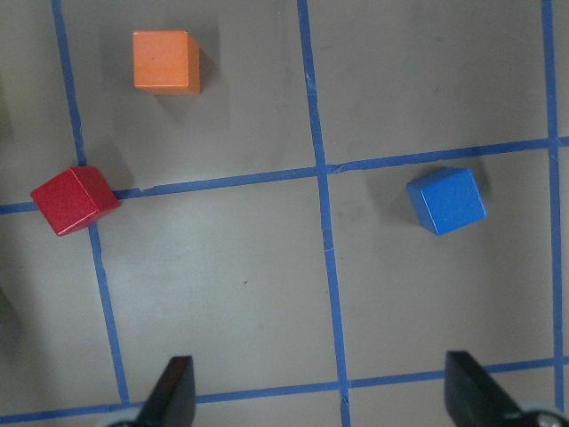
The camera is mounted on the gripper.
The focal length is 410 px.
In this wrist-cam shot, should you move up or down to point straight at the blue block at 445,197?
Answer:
Up.
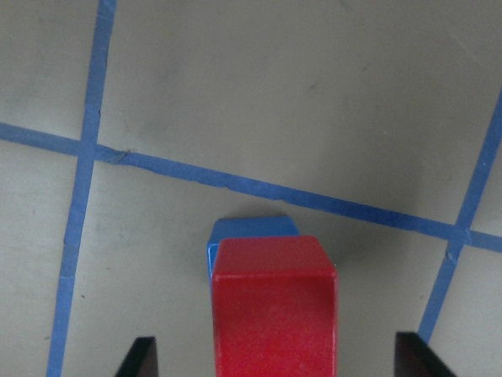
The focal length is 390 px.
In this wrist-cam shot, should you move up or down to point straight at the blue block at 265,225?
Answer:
Up.
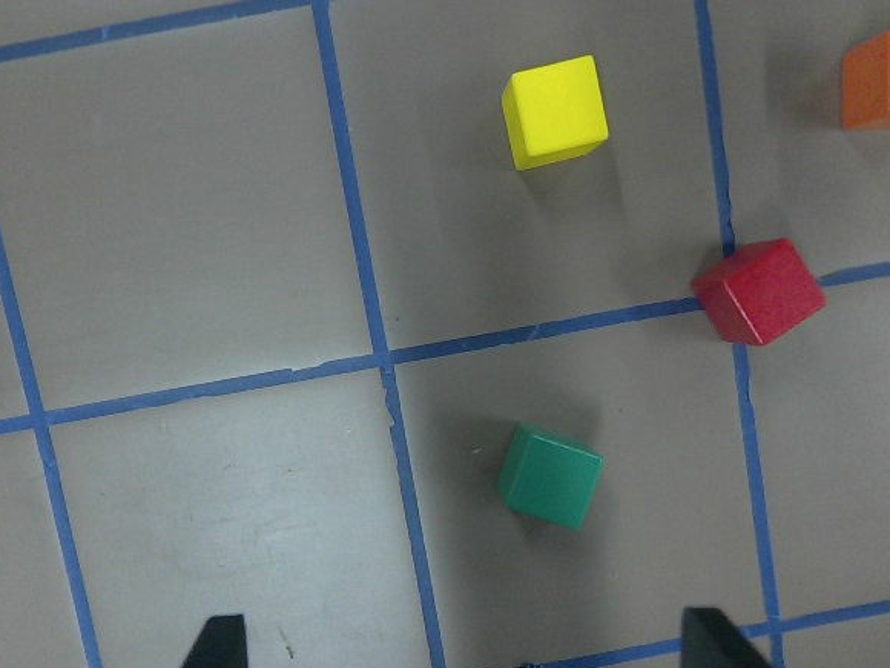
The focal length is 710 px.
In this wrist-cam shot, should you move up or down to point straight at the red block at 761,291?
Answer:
Up.
